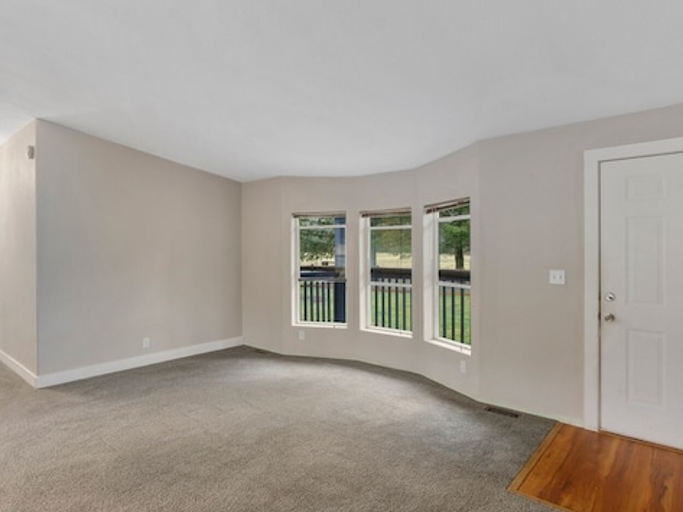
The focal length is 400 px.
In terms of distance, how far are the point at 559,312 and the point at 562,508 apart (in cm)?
148

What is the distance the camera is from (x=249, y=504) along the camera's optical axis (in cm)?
218

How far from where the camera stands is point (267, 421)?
127 inches

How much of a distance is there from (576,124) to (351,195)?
8.52ft

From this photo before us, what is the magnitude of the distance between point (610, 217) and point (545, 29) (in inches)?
62.5

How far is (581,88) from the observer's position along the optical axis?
2.54 metres

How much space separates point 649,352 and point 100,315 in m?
5.16

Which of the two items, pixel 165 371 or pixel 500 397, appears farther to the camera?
pixel 165 371

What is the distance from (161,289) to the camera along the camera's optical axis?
16.6 feet

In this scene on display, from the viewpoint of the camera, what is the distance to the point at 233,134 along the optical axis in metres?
4.02

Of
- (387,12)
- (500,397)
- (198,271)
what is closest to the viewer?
(387,12)

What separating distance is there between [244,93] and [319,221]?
243 centimetres

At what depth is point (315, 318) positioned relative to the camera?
5.36m

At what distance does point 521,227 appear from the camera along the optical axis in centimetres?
330

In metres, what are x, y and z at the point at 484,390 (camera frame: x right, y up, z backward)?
(1.27, -1.18, -3.53)

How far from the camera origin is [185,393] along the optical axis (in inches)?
155

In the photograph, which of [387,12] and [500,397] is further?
[500,397]

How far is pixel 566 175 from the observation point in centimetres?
309

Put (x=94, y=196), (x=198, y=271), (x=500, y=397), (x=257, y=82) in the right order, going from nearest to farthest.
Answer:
(x=257, y=82), (x=500, y=397), (x=94, y=196), (x=198, y=271)

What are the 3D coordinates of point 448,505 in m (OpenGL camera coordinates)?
(0.57, -1.32, -2.14)

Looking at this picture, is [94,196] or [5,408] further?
[94,196]

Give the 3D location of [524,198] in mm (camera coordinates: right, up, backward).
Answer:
(1525, 483, -3282)

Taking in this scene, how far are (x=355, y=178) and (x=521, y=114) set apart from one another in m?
2.32
